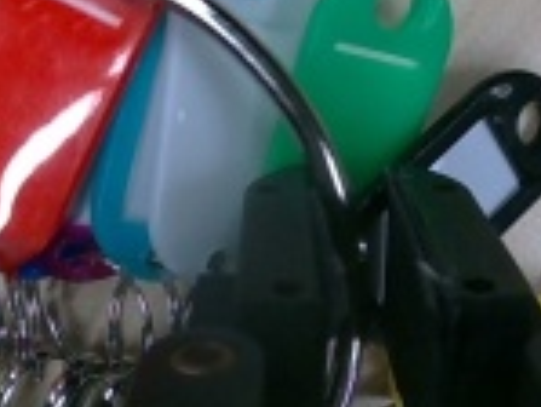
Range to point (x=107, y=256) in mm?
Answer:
98
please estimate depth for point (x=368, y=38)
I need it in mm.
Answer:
90
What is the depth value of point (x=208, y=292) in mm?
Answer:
77
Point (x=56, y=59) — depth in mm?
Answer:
92
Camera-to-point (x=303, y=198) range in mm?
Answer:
86
